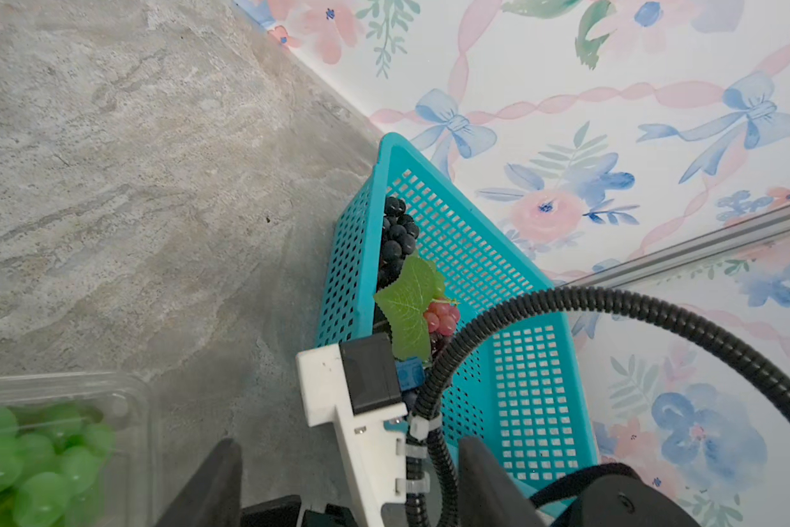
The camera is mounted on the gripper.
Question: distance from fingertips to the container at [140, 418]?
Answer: 22.6 centimetres.

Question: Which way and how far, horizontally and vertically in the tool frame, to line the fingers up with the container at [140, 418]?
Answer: Left: 13.1 centimetres, down: 13.9 centimetres.

